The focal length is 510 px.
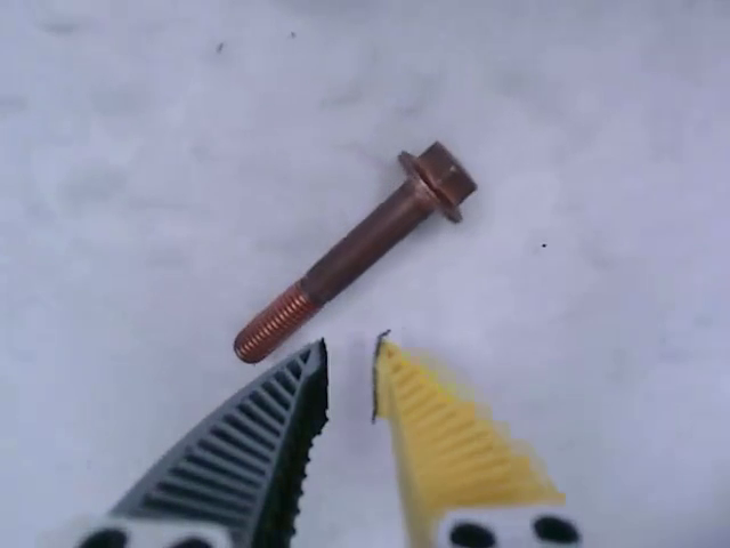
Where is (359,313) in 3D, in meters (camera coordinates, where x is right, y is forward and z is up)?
(-0.002, 0.149, -0.011)

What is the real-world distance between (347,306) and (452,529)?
78 millimetres

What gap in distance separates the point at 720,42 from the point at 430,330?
102 millimetres

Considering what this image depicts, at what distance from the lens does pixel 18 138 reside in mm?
126

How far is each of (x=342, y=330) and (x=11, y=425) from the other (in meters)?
0.11

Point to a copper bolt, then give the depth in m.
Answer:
(355, 250), 0.130 m

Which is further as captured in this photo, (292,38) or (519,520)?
(292,38)

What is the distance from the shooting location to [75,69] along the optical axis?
0.12 meters

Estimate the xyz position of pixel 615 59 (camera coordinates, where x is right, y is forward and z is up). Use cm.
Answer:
(6.0, 12.4, 5.2)

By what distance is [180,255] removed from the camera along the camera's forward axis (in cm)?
13.9

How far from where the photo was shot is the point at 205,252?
5.47 inches

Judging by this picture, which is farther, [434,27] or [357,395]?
[357,395]

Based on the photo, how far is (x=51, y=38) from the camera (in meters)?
0.12

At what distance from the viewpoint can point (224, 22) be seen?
11.9cm

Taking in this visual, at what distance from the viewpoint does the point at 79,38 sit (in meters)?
0.12

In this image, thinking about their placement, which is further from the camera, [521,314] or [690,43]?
[521,314]

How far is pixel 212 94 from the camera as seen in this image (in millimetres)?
124

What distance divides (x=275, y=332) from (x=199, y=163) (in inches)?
1.90
